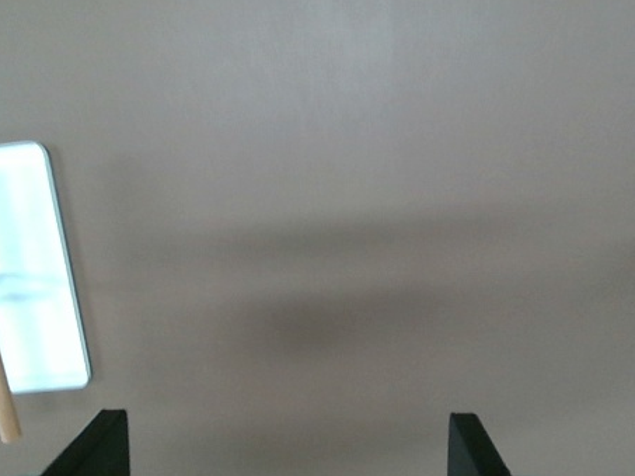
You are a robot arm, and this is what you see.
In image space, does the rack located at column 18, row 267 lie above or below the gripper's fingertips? The rack located at column 18, row 267 appears above the gripper's fingertips in the frame.
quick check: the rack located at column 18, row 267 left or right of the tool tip Looks like left.
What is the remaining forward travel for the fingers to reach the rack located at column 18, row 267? Roughly 34.9 centimeters.
